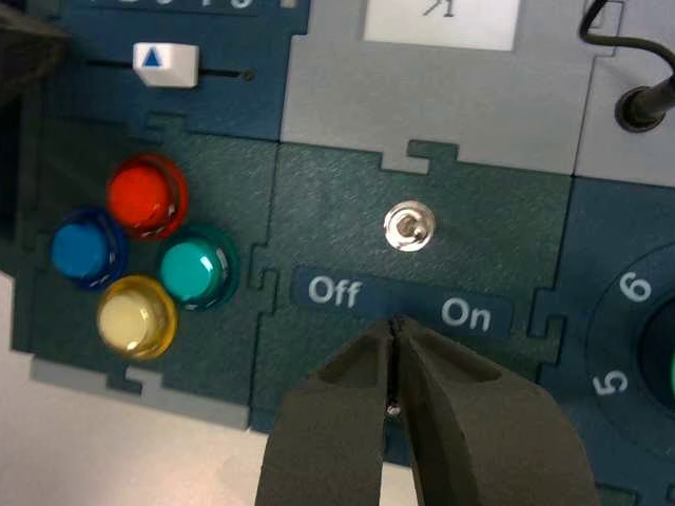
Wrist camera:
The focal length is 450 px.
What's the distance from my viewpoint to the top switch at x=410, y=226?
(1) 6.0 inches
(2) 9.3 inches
1
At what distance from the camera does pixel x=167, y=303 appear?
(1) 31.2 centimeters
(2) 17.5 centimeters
2
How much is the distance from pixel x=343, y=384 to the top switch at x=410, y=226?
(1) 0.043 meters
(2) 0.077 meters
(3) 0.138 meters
2
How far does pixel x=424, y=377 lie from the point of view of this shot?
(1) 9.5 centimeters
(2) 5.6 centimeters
1
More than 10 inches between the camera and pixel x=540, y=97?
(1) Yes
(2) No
2
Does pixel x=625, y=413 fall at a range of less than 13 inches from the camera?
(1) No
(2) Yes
2
